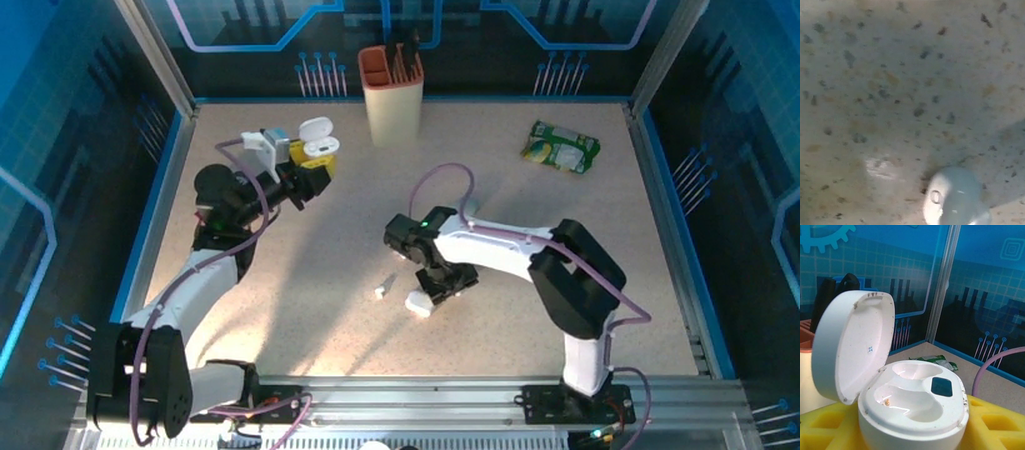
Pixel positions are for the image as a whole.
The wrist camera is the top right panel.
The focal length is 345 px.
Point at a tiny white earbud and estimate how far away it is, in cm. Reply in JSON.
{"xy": [955, 202], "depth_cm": 10.1}
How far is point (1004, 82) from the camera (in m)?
0.100
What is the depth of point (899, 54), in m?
0.089
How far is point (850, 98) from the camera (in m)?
0.092
